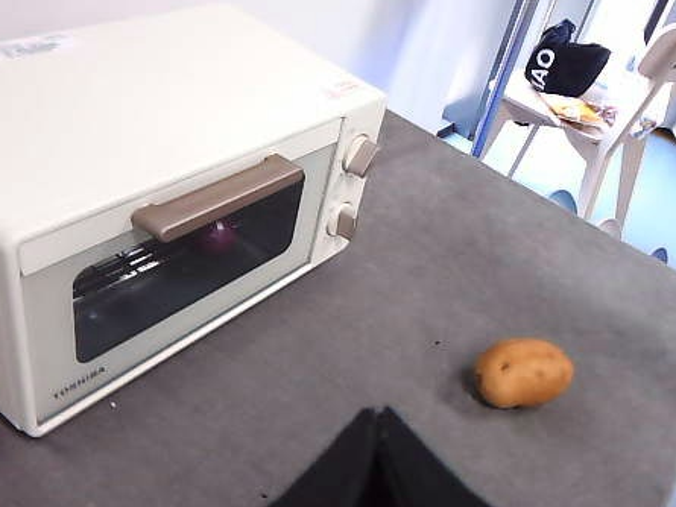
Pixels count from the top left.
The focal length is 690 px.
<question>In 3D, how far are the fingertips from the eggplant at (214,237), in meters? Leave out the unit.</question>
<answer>0.433</answer>
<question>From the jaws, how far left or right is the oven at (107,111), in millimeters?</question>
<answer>left: 189</answer>
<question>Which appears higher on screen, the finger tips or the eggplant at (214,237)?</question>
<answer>the eggplant at (214,237)</answer>
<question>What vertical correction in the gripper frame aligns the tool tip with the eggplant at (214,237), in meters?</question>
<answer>down: 0.075</answer>
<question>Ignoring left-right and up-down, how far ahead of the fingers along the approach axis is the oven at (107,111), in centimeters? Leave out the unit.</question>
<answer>39.1</answer>
